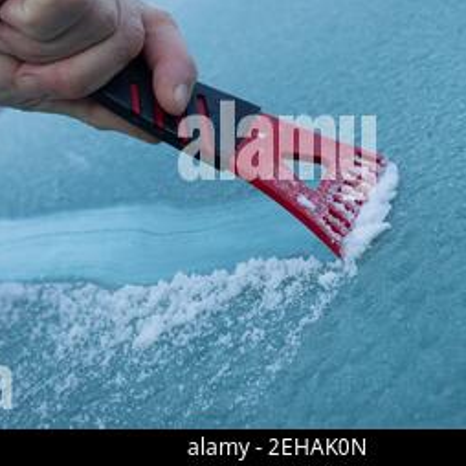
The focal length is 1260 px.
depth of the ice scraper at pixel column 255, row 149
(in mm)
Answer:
I'd say 890 mm.
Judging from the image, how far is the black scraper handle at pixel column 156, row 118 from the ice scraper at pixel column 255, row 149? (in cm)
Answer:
Roughly 7.3 cm.
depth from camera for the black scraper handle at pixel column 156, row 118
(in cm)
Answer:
Around 88.5 cm.
